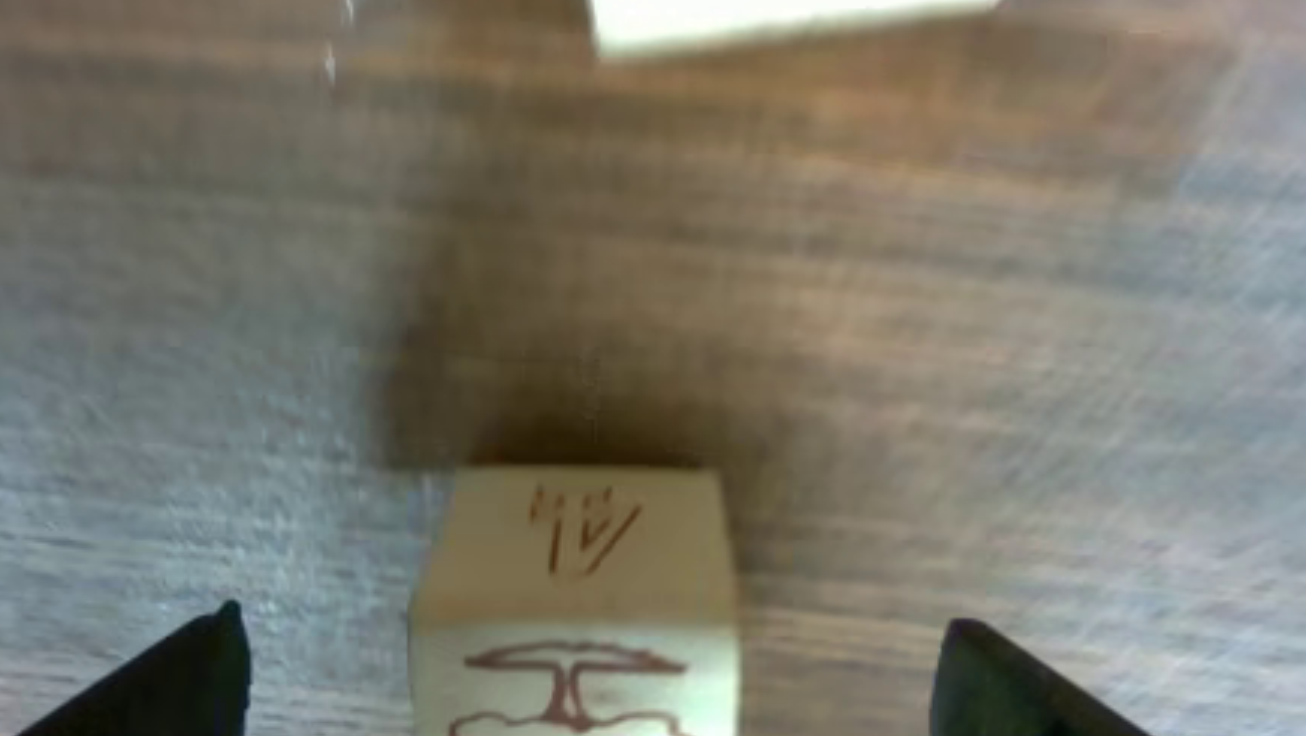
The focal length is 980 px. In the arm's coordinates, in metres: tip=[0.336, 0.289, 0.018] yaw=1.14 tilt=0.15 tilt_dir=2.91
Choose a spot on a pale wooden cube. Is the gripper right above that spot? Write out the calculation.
Pale wooden cube: pixel (577, 631)
Where the gripper would land: (588, 667)
Offset right in the picture ≈ -0.001 m
Offset up in the picture ≈ 0.009 m
Picture right, in the arm's axes = (cos(yaw), sin(yaw)) = (cos(1.14), sin(1.14)) = (0.418, 0.909)
Picture up, in the arm's axes = (-sin(yaw), cos(yaw)) = (-0.909, 0.418)
Move = offset right · picture right + offset up · picture up = -0.001 · (0.418, 0.909) + 0.009 · (-0.909, 0.418) = (-0.009, 0.003) m
New position = tip + move = (0.336, 0.289) + (-0.009, 0.003) = (0.327, 0.292) m
Distance to move = √((-0.009)² + 0.003²) = 0.009 m
Lined up (within 0.02 m)? 0.009 < 0.02, so yes
